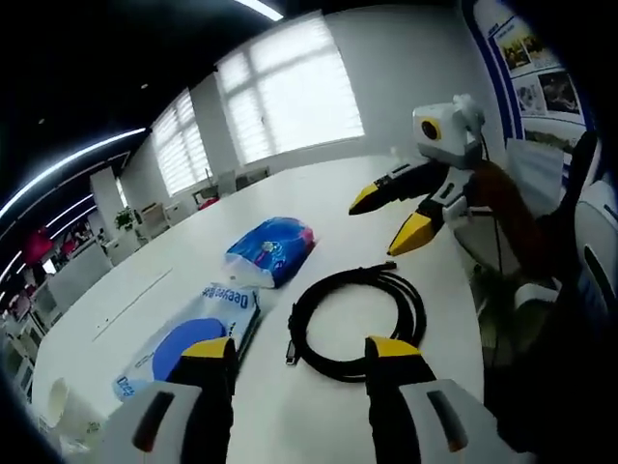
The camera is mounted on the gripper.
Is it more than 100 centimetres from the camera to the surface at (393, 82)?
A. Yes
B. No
A.
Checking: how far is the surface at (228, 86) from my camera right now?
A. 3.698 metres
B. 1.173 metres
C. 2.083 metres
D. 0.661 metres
C.
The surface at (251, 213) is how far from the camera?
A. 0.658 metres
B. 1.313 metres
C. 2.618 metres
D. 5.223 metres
A.
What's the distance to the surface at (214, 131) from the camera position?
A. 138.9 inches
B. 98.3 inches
B.
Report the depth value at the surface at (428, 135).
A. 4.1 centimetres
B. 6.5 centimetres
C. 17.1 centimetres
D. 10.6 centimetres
C.
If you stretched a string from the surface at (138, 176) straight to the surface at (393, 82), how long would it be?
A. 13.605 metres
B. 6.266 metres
B.
